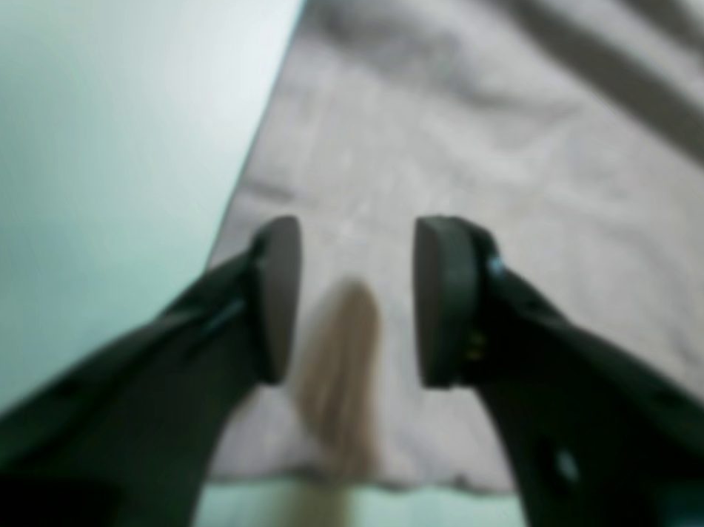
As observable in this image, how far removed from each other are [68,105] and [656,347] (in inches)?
11.02

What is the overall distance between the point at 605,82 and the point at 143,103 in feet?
0.69

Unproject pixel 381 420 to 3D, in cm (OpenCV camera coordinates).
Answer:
(1.1, 6.0, 15.2)

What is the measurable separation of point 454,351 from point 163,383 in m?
0.06

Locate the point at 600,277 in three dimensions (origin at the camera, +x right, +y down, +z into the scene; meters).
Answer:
(0.126, 0.007, 0.199)

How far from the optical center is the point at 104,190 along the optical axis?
0.12m

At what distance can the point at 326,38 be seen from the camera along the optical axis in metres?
0.15

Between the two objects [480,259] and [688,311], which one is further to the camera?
[688,311]

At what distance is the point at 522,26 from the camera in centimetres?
18.0

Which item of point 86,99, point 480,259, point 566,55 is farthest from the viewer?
point 566,55

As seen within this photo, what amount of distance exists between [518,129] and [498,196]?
0.03m

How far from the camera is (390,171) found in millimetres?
157

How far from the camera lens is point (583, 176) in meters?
0.20

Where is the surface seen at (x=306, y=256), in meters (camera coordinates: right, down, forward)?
(-0.016, -0.002, 0.145)

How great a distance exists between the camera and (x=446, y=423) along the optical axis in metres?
0.16

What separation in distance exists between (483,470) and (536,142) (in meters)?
0.15

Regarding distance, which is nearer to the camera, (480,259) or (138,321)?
(480,259)

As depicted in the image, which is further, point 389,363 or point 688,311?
point 688,311

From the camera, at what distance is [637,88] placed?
20.6 centimetres

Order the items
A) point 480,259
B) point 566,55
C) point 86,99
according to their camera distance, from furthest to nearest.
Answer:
point 566,55, point 86,99, point 480,259

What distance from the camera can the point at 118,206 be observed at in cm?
12.3

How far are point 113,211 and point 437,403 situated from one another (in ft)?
0.44

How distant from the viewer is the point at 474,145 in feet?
0.56
